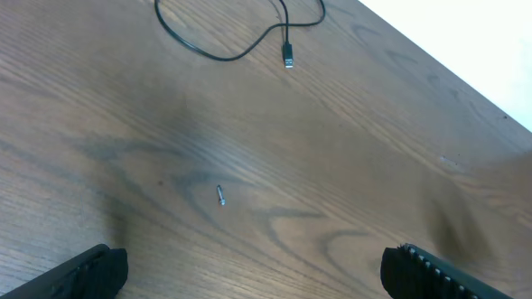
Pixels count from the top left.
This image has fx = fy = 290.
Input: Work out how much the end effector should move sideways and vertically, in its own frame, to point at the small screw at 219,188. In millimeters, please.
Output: 43 to the left and 121 down
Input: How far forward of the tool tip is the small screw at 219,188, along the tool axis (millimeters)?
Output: 234
